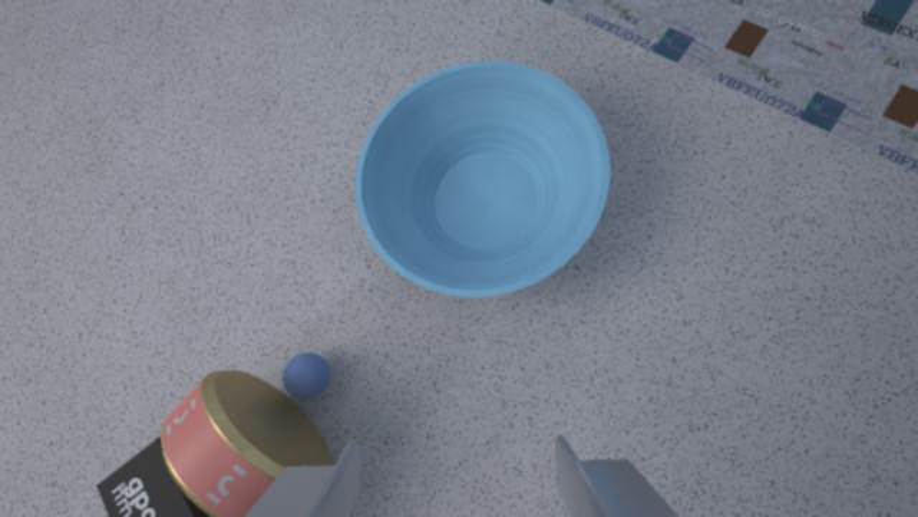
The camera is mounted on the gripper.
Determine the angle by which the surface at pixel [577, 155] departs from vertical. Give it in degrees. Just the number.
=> 39
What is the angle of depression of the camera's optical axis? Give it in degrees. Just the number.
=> 72
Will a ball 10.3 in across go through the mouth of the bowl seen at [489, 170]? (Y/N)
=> N
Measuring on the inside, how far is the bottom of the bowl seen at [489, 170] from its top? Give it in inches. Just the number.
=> 1.7
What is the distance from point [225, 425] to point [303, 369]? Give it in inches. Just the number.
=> 2.5
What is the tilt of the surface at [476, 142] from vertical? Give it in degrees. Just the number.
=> 40
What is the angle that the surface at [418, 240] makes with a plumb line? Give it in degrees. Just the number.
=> 39
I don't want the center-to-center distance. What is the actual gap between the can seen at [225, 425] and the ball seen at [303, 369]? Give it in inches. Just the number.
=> 0.2
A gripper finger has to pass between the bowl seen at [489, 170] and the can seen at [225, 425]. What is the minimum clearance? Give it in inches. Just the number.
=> 4.0
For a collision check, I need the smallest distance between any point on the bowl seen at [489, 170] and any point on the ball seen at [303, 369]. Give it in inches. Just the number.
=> 2.9
